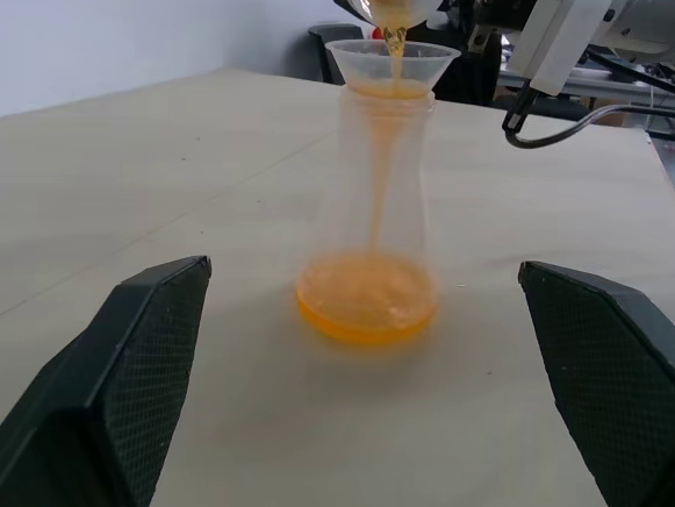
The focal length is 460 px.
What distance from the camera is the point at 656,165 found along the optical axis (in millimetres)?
563

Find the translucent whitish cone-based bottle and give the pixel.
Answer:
(368, 197)

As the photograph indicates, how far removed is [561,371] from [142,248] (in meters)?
0.297

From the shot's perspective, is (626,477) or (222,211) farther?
(222,211)

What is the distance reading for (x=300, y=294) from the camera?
26.8cm

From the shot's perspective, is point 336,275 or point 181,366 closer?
point 181,366

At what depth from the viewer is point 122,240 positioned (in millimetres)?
329

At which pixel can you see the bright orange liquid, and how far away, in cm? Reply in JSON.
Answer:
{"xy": [366, 302], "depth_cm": 25.0}

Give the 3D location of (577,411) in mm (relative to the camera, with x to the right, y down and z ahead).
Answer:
(42, 27, 79)

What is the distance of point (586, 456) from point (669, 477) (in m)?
0.018

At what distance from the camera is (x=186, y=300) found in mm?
86

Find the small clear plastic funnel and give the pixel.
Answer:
(389, 65)

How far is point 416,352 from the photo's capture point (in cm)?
24.5

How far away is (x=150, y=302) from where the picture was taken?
71 millimetres

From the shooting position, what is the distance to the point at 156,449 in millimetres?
72

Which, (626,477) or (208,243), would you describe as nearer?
(626,477)

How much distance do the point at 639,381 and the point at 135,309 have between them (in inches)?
2.94

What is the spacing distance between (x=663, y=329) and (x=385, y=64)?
0.154 m

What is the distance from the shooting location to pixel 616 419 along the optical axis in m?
0.069

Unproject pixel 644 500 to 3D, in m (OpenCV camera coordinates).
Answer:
(0.043, 0.035, 0.064)
